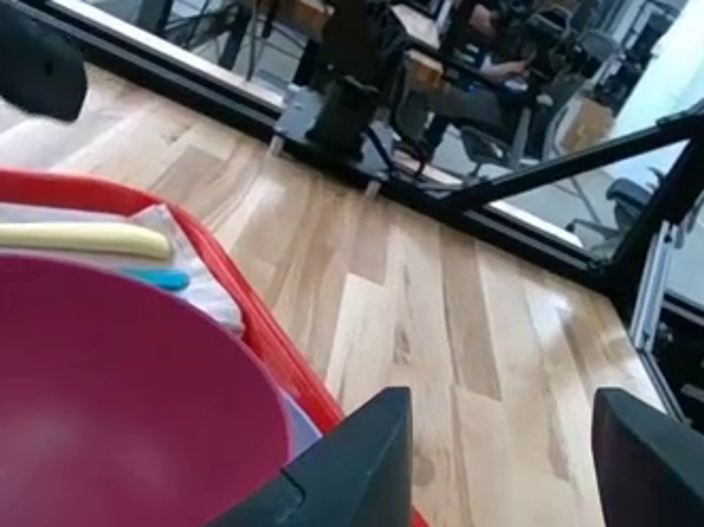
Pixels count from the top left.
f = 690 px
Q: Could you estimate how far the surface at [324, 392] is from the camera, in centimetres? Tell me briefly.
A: From where the picture was taken, the surface at [324, 392] is about 38.5 centimetres away.
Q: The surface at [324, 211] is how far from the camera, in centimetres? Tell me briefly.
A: The z-distance from the camera to the surface at [324, 211] is 66.6 centimetres.
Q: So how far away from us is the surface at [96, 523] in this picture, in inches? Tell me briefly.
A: Measured from the camera, the surface at [96, 523] is 10.5 inches away.
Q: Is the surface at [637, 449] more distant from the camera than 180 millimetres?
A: Nope
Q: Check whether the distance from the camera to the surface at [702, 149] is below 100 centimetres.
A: Yep
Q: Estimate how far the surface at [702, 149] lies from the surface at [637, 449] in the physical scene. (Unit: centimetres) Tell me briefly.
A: From the surface at [637, 449] to the surface at [702, 149] it is 72.3 centimetres.
